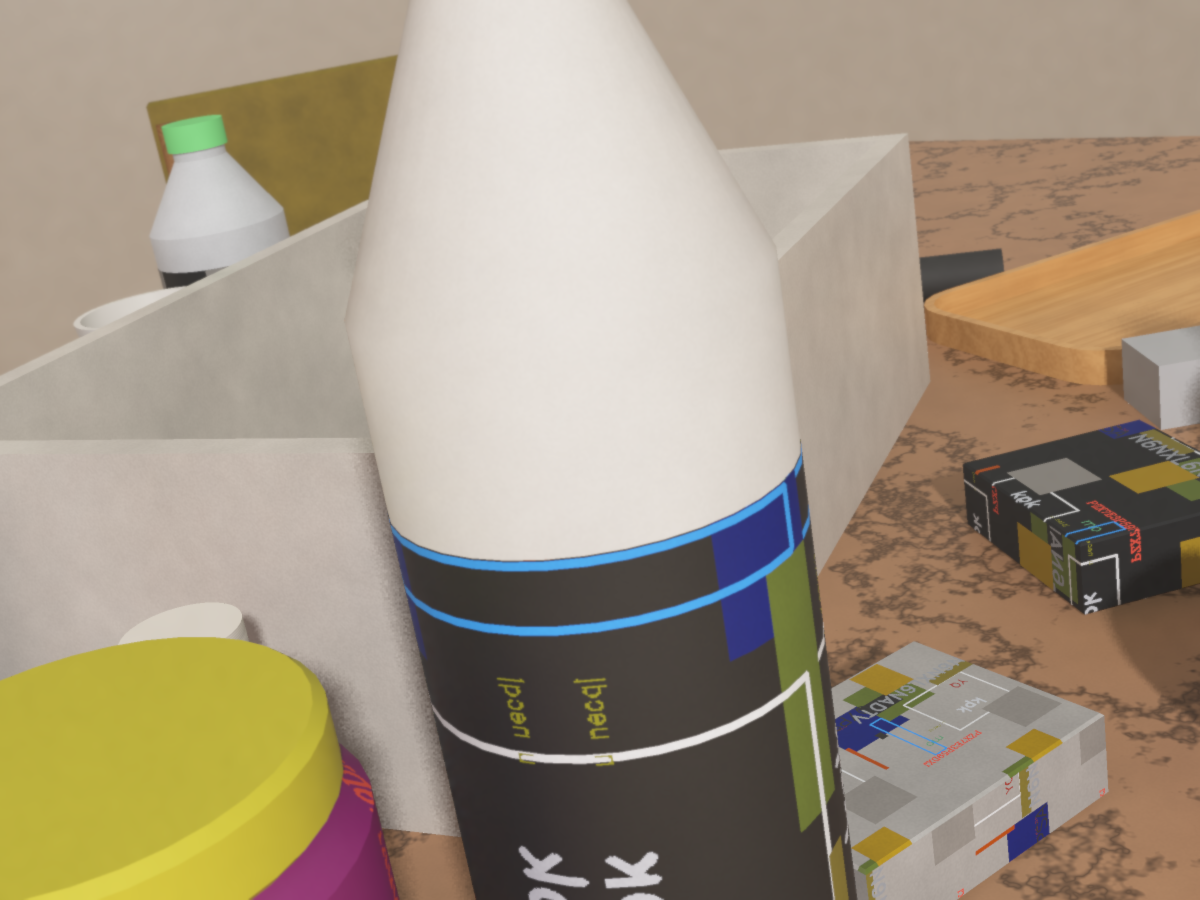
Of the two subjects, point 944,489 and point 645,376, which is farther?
point 944,489

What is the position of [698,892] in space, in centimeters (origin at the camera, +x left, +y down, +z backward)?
(-1.7, 7.7, -26.8)

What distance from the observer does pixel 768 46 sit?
12.094 ft

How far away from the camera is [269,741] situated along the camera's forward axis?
0.759 ft

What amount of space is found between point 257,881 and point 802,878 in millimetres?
107

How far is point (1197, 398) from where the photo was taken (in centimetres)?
63.3

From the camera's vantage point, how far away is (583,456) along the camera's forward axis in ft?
0.783

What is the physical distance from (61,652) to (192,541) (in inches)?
2.95

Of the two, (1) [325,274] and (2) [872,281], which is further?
(1) [325,274]

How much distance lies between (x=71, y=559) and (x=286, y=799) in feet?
0.867

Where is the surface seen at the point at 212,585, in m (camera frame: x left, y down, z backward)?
(0.112, 0.039, -0.442)

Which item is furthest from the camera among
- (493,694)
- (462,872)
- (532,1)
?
(462,872)

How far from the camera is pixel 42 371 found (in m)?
0.549

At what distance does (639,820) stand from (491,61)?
0.420 ft

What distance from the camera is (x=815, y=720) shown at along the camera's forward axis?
27.7 centimetres

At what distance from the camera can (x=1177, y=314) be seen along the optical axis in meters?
0.762

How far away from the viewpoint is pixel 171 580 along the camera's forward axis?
44.7cm

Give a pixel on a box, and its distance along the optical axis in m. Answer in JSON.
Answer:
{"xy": [1094, 513], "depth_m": 0.514}
